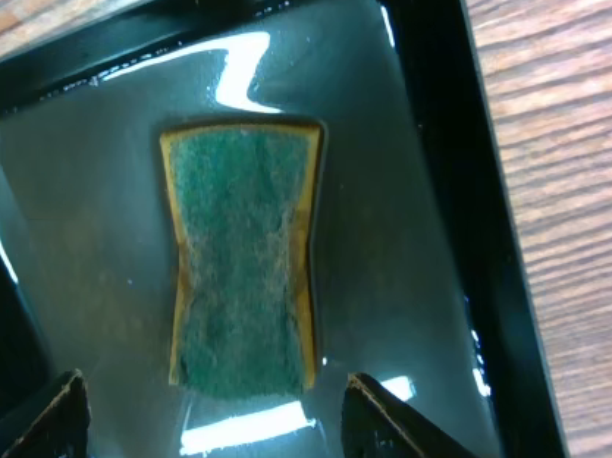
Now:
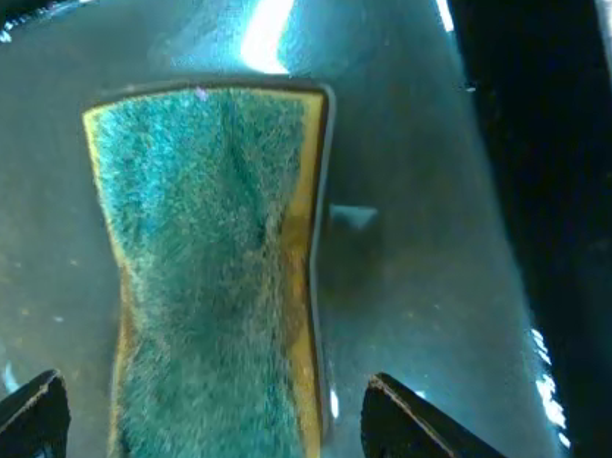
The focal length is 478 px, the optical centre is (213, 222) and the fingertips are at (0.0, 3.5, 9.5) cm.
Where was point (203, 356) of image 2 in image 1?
[240, 302]
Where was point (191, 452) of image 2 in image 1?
[230, 367]
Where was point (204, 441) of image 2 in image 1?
[239, 359]
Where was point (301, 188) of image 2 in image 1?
[305, 192]
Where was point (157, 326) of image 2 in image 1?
[208, 283]
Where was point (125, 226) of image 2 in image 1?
[189, 216]
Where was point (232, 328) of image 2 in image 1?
[259, 283]
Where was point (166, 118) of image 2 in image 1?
[219, 146]
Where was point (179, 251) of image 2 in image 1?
[225, 233]
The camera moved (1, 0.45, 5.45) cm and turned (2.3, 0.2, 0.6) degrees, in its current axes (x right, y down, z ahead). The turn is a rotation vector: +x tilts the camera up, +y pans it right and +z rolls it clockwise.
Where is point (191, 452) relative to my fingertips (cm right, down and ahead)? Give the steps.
In image 1: (230, 367)
Lens distortion: small
Without the rotation = (230, 367) rotated by (-2.3, -0.2, -0.6) degrees = (230, 388)
Parallax in y = 388 − 452 = -64 px
Pixels from centre = 388 − 222 = 166 px
Depth = (focal length × move down − pixels from centre × move ahead) / parallax = (478 × 0.45 − 166 × 5.45) / (-64) = (215.1 − 904.7) / (-64) = -689.6 / (-64) = 10.8 cm
Right of the camera = (x − centre x) × depth / focal length = (191 − 213) × 10.8 / 478 = -0.5 cm
Down from the camera = (y − centre y) × depth / focal length = (452 − 222) × 10.8 / 478 = 5.2 cm
From the fingertips = (right, down, depth) − fingertips = (-0.5, 5.2, 10.8) − (0.0, 3.5, 9.5) = (-0.5, 1.7, 1.3) cm
Between the fingers? no
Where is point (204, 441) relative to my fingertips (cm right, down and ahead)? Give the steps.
In image 1: (239, 359)
Lens distortion: small
Without the rotation = (239, 359) rotated by (-2.3, -0.2, -0.6) degrees = (239, 380)
Parallax in y = 380 − 441 = -61 px
Pixels from centre = 380 − 222 = 158 px
Depth = (focal length × move down − pixels from centre × move ahead) / parallax = (478 × 0.45 − 158 × 5.45) / (-61) = (215.1 − 861.1) / (-61) = -646 / (-61) = 10.6 cm
Right of the camera = (x − centre x) × depth / focal length = (204 − 213) × 10.6 / 478 = -0.2 cm
Down from the camera = (y − centre y) × depth / focal length = (441 − 222) × 10.6 / 478 = 4.9 cm
From the fingertips = (right, down, depth) − fingertips = (-0.2, 4.9, 10.6) − (0.0, 3.5, 9.5) = (-0.2, 1.4, 1.1) cm
Between the fingers? maybe
